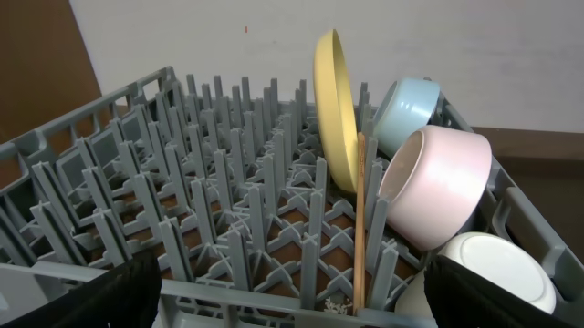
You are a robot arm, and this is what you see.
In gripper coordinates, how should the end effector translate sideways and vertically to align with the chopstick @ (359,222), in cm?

It's 6.2 centimetres to the right and 10.0 centimetres down.

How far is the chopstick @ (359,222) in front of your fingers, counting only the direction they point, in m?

Something like 0.156 metres.

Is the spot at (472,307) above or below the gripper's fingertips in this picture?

The spot at (472,307) appears below the gripper's fingertips in the picture.

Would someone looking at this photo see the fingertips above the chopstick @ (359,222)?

No.

